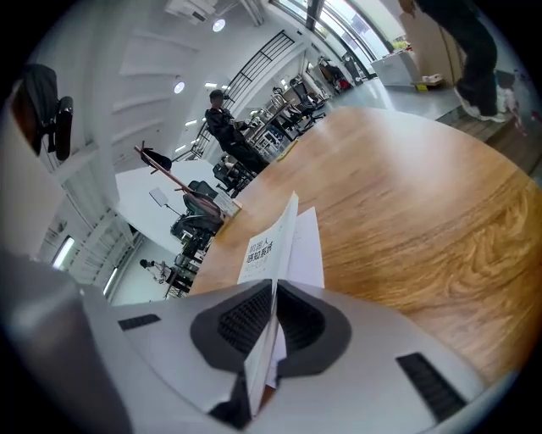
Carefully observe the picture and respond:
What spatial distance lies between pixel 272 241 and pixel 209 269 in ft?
1.248

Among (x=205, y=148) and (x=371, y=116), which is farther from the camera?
(x=205, y=148)

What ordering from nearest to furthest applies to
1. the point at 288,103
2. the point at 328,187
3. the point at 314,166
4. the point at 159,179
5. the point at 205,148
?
the point at 328,187 → the point at 314,166 → the point at 288,103 → the point at 159,179 → the point at 205,148

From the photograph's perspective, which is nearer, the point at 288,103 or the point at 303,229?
the point at 303,229

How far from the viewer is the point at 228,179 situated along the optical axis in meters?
3.468

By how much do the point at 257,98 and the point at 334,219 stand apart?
6.351 m

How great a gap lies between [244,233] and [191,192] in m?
0.703

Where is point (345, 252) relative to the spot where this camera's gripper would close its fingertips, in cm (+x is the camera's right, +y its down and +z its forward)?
(9.0, -1.1, 2.9)

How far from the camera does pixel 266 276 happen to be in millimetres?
195

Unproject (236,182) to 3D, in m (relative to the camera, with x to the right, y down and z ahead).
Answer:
(-1.116, -1.004, 3.622)

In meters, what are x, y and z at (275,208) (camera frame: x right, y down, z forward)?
(0.003, -0.021, 0.343)

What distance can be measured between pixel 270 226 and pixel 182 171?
4.678 metres

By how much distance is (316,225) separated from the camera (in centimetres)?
19.5

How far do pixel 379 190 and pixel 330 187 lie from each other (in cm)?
9.2

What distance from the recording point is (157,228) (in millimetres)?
2269

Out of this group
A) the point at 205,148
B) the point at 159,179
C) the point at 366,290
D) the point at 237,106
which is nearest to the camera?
the point at 366,290

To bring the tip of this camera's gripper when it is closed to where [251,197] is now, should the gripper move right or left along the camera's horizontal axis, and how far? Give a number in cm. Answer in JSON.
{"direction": "left", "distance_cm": 11.2}

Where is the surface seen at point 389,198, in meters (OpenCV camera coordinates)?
(0.142, -0.022, 0.126)

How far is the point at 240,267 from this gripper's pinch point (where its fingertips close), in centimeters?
20.9

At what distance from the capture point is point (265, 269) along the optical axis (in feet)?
0.696

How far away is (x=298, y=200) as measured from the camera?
28.0cm

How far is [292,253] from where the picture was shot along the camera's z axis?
0.196 metres

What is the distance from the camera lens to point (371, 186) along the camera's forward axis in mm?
156

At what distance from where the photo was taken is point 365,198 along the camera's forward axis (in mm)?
154

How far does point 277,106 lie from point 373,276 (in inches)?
72.47

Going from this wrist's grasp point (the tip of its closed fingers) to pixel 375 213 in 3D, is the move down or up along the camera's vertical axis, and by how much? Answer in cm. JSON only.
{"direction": "up", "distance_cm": 5.7}

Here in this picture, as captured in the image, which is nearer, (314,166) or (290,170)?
(314,166)
